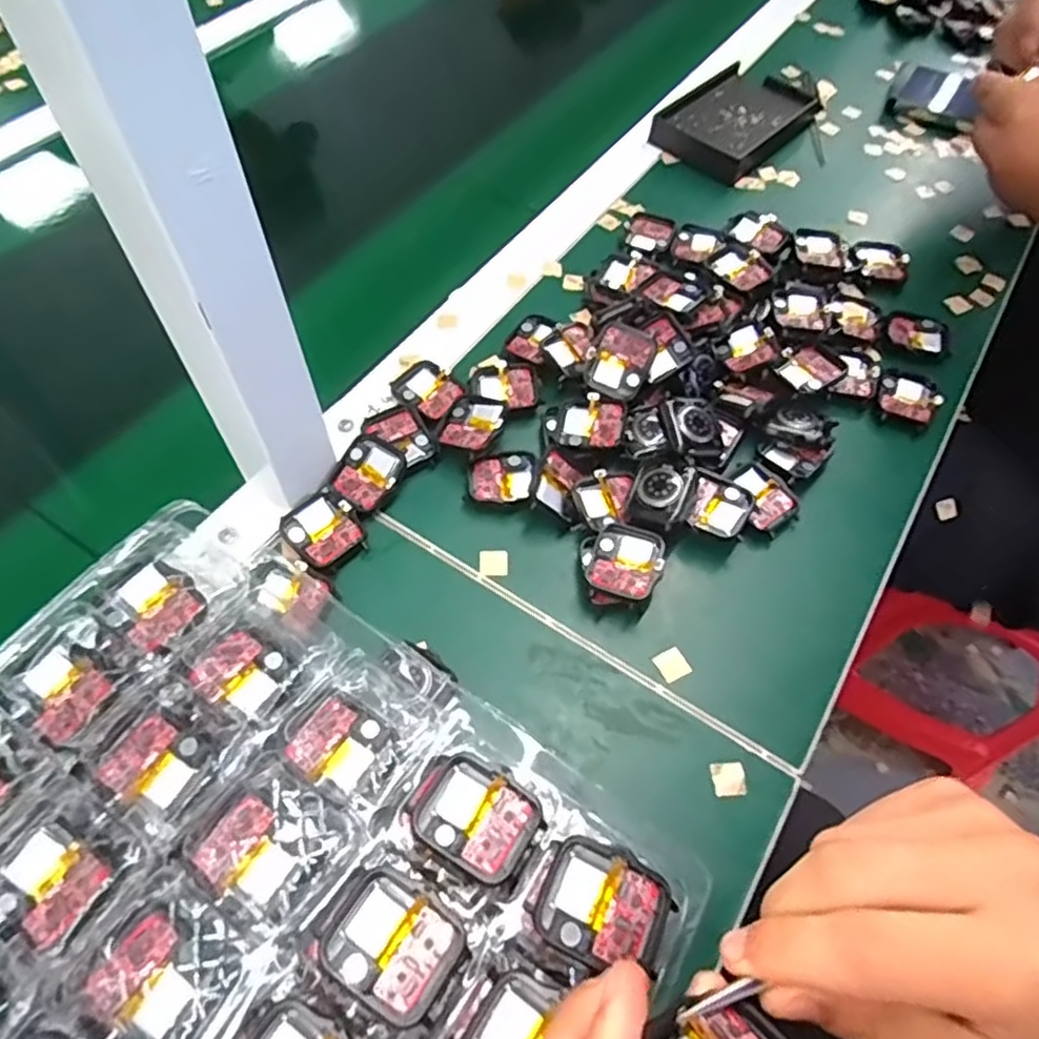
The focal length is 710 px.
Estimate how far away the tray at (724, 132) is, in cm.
64.0
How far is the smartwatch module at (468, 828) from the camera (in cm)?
27.2
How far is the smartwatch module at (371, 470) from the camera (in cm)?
42.1
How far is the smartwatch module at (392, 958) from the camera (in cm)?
24.5
